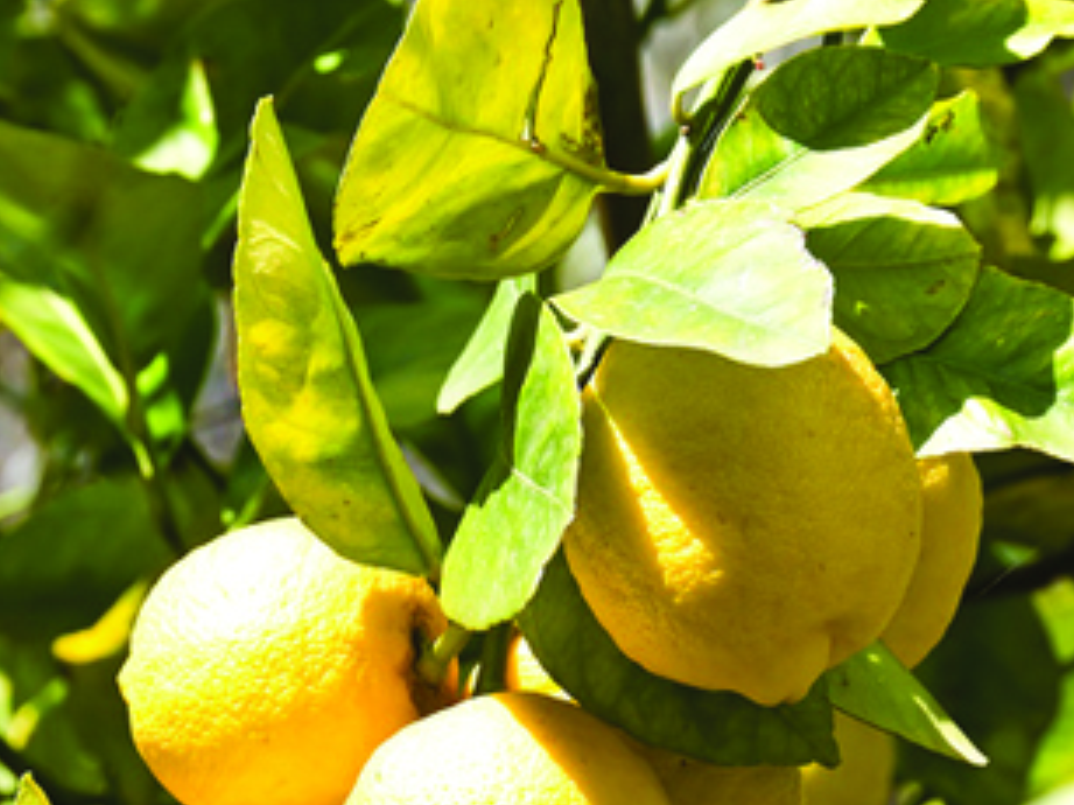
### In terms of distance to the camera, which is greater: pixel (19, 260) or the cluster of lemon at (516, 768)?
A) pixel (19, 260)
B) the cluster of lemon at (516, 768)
A) pixel (19, 260)

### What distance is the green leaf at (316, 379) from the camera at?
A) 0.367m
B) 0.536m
B) 0.536m

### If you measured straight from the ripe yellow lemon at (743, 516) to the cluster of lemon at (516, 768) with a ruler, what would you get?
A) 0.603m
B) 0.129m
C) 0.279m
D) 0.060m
D) 0.060m

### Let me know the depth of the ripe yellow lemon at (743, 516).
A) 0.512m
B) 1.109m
A) 0.512m

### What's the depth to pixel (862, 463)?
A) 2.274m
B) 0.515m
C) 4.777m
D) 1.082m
B) 0.515m

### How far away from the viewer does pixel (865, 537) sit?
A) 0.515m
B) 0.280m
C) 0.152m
A) 0.515m

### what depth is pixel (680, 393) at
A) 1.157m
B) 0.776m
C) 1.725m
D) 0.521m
D) 0.521m

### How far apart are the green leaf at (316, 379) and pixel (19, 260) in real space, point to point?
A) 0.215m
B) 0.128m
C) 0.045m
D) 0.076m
A) 0.215m

